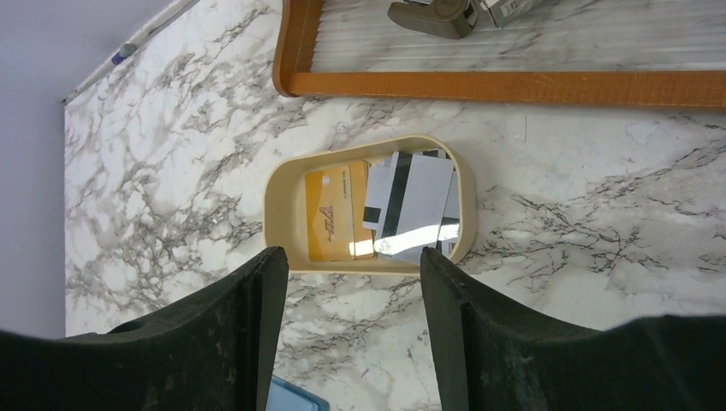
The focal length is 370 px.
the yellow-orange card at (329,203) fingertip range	20.1 cm
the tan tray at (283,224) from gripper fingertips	22.1 cm
